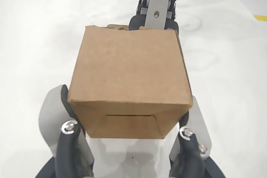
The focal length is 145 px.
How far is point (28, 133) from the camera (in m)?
0.156
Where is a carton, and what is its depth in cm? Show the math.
Location: (131, 76)
Edges: (70, 81), (189, 82)
Size in the image = √((189 - 70)² + (82 - 81)²) = 119 px
Physical size ≈ 8.0 cm
Depth = focal length · physical size / size in the image = 145 · 8.0 / 119 = 9.7 cm
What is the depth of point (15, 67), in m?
0.206
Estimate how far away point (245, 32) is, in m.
0.281
